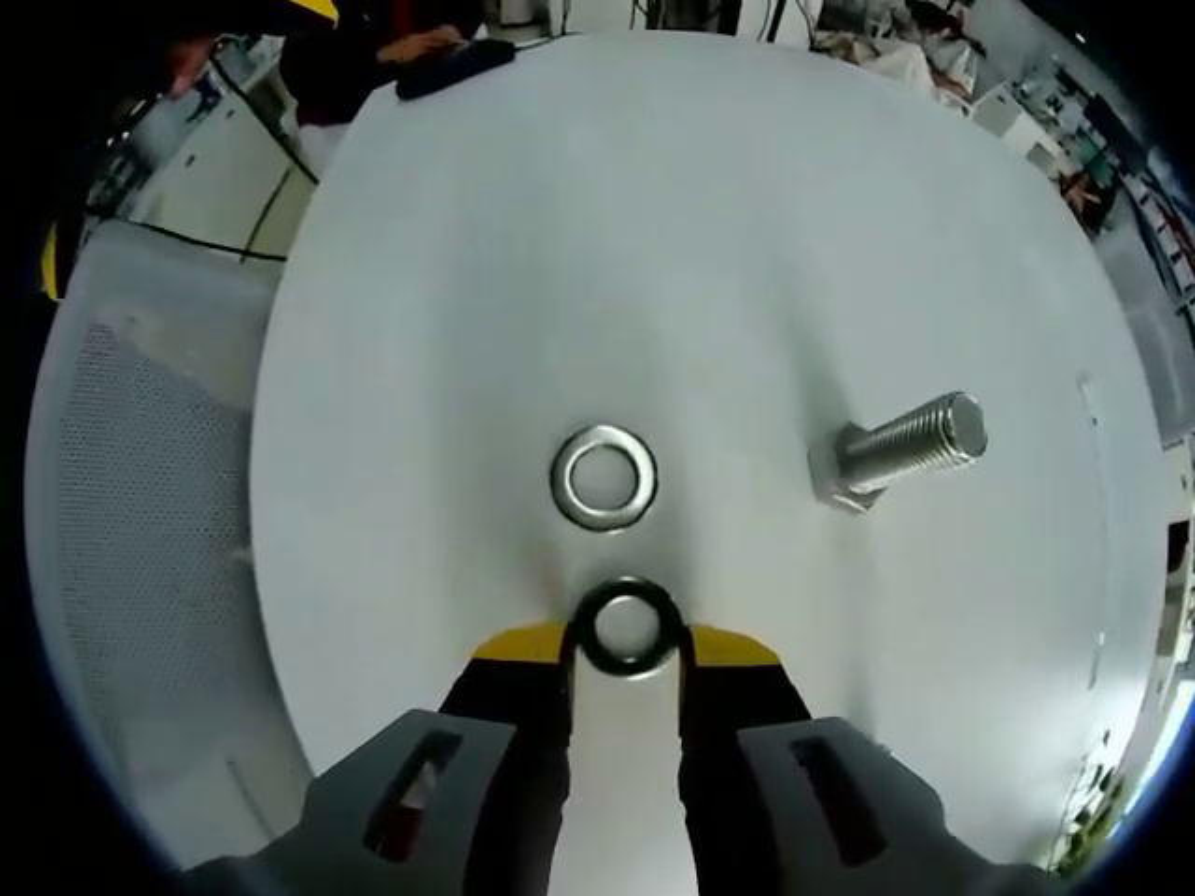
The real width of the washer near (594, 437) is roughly 4 cm.
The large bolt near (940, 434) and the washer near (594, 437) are 11 cm apart.
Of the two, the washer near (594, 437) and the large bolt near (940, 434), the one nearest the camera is the large bolt.
